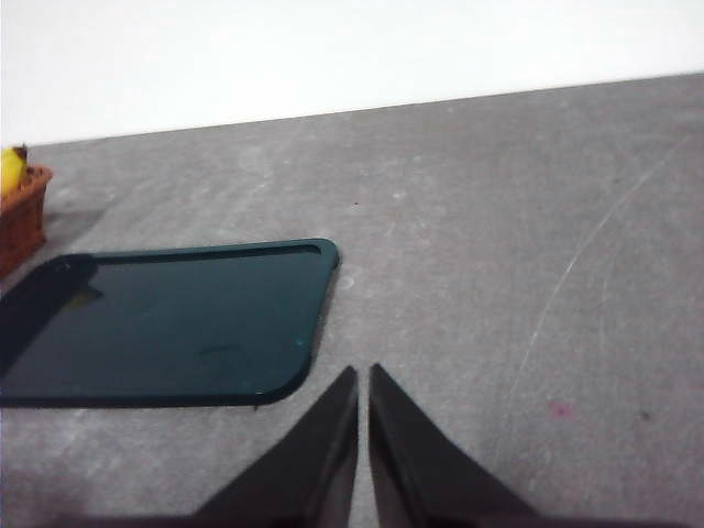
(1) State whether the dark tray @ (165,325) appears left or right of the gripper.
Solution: Left.
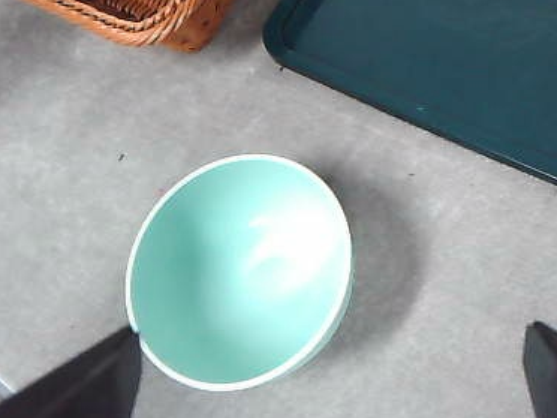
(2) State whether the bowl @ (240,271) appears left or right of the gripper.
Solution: Left.
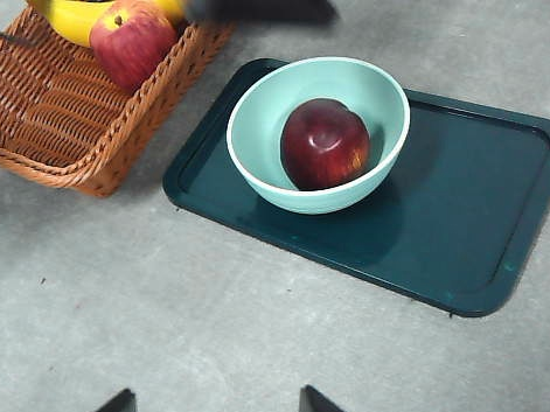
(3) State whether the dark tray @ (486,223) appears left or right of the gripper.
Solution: Right.
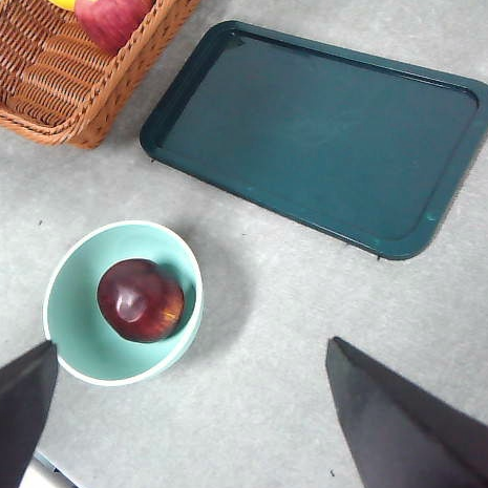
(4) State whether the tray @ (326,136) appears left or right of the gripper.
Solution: Right.
